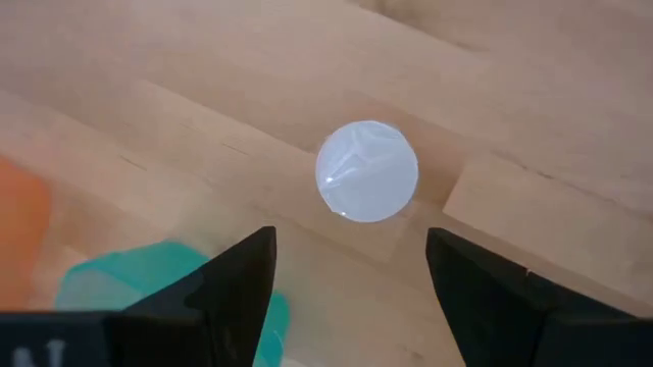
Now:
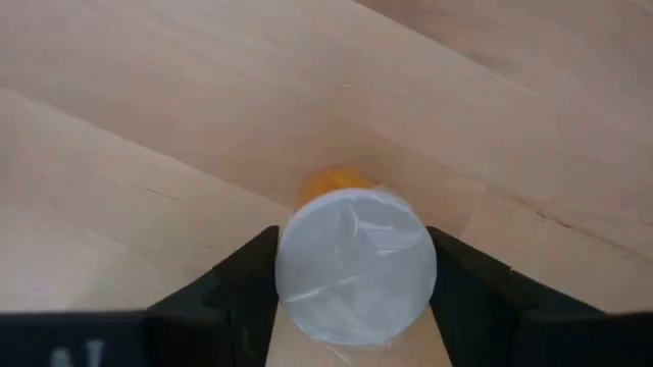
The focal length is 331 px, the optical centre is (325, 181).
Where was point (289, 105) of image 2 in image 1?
[325, 85]
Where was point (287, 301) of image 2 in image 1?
[313, 185]
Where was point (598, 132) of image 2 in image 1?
[569, 98]
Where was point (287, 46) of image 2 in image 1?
[324, 43]
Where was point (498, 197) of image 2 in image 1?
[486, 152]
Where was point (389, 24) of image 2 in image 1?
[397, 24]
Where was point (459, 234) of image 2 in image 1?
[455, 182]
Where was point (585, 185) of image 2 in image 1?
[561, 142]
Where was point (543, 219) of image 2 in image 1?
[526, 171]
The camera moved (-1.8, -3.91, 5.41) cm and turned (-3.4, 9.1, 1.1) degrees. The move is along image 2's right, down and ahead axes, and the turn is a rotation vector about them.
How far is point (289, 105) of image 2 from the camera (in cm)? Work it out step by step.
Match in image 1: (325, 85)
Lens distortion: small
Without the rotation = (325, 85) rotated by (3.4, -9.1, -1.1) degrees = (269, 62)
Shift in y = 62 - 105 = -43 px
Pixels from centre = 62 - 181 = -119 px
Depth = (focal length * move down - pixels from centre * move ahead) / shift = (331 * (-3.91) - (-119) * 5.41) / (-43) = (-1294.21 - (-643.79)) / (-43) = -650.42 / (-43) = 15.1 cm
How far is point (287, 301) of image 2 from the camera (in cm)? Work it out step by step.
Match in image 1: (313, 185)
Lens distortion: small
Without the rotation = (313, 185) rotated by (3.4, -9.1, -1.1) degrees = (259, 166)
Shift in y = 166 - 301 = -135 px
Pixels from centre = 166 - 181 = -15 px
Depth = (focal length * move down - pixels from centre * move ahead) / shift = (331 * (-3.91) - (-15) * 5.41) / (-135) = (-1294.21 - (-81.15)) / (-135) = -1213.06 / (-135) = 9.0 cm
